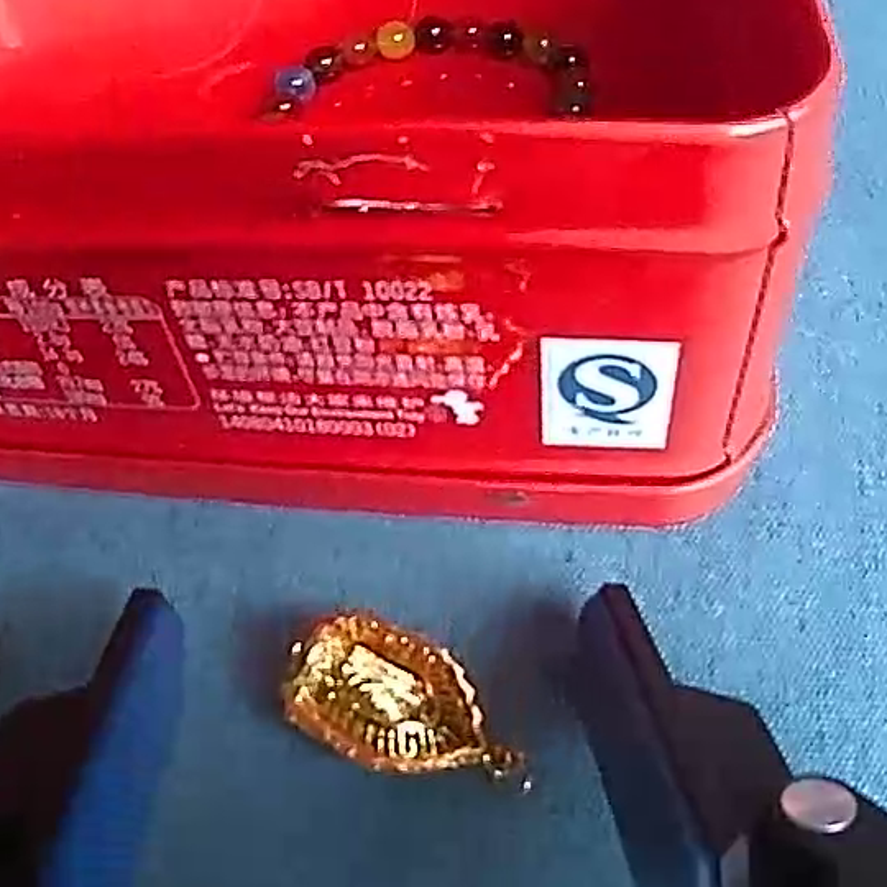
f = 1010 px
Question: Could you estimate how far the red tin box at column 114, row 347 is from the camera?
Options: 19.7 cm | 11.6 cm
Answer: 11.6 cm

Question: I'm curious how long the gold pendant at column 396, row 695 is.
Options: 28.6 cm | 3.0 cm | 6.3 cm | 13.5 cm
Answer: 3.0 cm

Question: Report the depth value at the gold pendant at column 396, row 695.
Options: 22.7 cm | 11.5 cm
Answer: 11.5 cm

